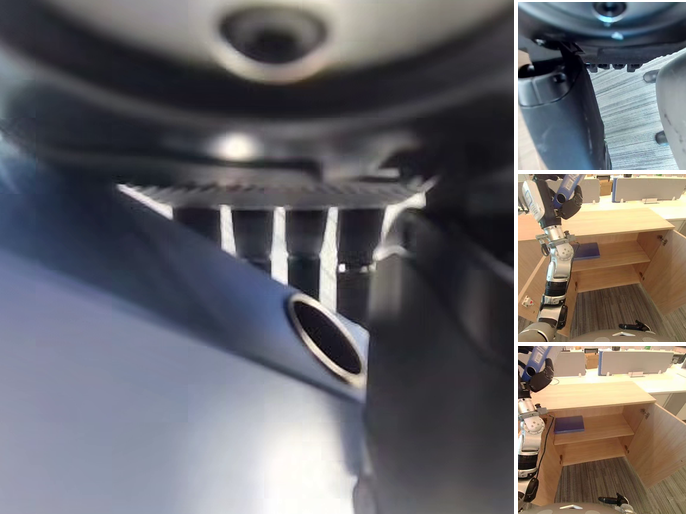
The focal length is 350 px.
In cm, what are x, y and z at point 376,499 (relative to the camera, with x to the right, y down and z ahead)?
(2.0, 4.0, 5.6)

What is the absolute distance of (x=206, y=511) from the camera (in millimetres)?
68

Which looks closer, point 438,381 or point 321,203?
point 438,381

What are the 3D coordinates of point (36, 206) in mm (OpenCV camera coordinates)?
(-42, -9, 72)

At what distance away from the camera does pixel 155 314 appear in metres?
0.073

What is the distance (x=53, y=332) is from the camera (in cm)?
6.5

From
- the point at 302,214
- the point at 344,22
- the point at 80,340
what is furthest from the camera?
the point at 302,214

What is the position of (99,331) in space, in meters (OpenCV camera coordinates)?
(-0.029, 0.014, 0.068)

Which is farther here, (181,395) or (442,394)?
(181,395)

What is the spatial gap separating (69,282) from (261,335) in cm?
4.1

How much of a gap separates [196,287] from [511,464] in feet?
0.209

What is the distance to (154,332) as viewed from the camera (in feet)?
0.235

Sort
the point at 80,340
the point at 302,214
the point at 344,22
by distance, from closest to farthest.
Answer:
the point at 344,22 → the point at 80,340 → the point at 302,214

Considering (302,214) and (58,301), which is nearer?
(58,301)

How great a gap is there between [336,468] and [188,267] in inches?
2.26

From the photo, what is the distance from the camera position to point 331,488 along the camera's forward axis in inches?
3.05

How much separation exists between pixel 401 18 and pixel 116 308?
64 mm

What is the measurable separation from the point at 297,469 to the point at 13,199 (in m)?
0.079

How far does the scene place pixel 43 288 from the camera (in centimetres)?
6.6

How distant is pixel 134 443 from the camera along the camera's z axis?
2.60 inches

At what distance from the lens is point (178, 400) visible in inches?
2.77

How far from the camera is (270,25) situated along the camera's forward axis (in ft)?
0.129

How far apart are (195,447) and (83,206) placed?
2.13 inches
